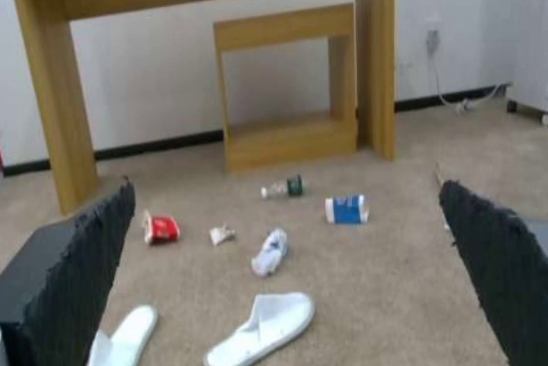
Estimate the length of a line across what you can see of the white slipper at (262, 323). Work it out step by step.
Real span: about 24.8 cm
Endpoints: (203, 360), (308, 296)
Apparent span = sqrt((308 - 203)^2 + (360 - 296)^2) = 123 px
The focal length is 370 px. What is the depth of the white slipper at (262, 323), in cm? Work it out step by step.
Distance from the camera = focal length * real span / apparent span = 370 * 24.8 / 123 = 74.6 cm
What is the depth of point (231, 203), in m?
1.37
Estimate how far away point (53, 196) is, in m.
1.67
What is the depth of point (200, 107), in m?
2.03
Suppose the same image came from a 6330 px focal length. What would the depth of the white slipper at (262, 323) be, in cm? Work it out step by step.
Distance from the camera = focal length * real span / apparent span = 6330 * 24.8 / 123 = 1276.3 cm
